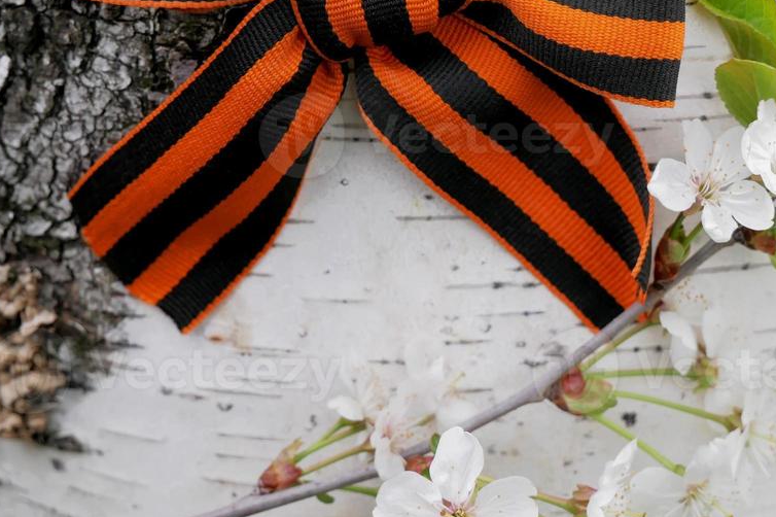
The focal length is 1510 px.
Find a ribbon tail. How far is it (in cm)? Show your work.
Pixel: (211, 167)
Opposite edges: (130, 290), (300, 34)
Apparent span = √((300 - 130)² + (290 - 34)²) = 307 px
Actual span ≈ 5.0 cm
Depth = focal length × actual span / apparent span = 1510 × 5.0 / 307 = 24.6 cm
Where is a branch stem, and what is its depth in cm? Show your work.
Pixel: (679, 408)
Opposite edges: (613, 390), (736, 423)
Apparent span = √((736 - 613)² + (423 - 390)²) = 127 px
Actual span ≈ 2.1 cm
Depth = focal length × actual span / apparent span = 1510 × 2.1 / 127 = 25.0 cm
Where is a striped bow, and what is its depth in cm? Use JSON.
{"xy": [411, 56], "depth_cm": 23.7}
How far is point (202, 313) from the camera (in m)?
0.251
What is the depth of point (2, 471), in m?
0.278
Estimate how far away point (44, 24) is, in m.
0.248
